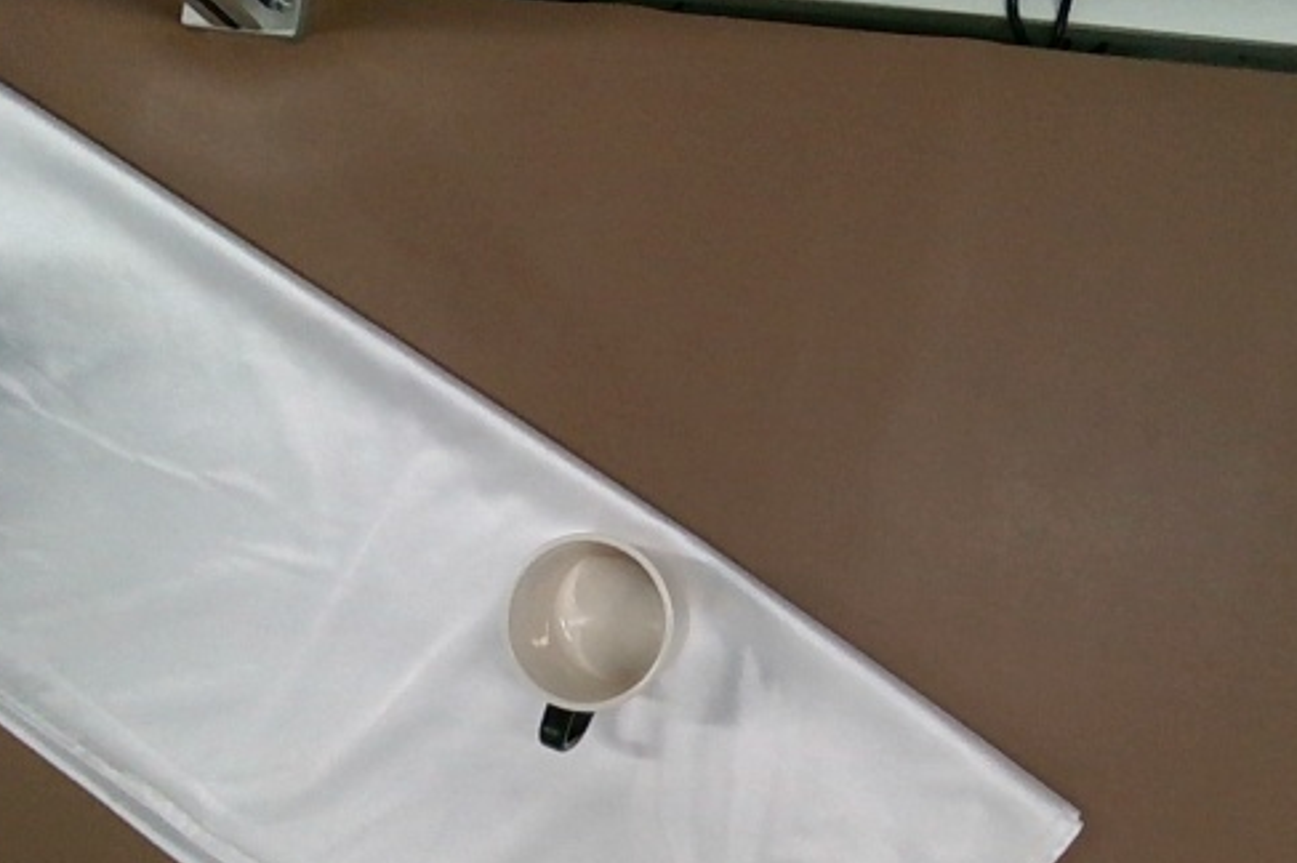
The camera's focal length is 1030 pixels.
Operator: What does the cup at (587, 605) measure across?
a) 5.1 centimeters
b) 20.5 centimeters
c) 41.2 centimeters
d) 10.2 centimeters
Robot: d)
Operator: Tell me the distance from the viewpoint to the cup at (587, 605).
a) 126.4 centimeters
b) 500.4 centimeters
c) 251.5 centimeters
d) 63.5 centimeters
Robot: d)
